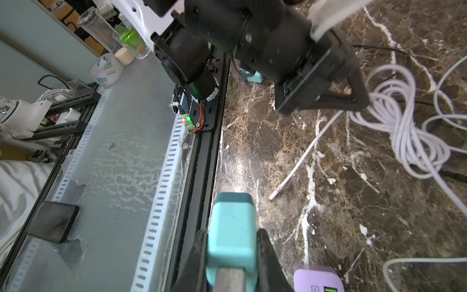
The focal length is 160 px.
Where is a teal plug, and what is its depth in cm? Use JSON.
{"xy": [232, 246], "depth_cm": 7.3}
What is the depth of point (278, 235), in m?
0.232
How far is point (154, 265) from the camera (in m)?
0.276
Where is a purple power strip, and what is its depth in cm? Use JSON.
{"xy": [313, 278], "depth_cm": 17.7}
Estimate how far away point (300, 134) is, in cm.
27.7
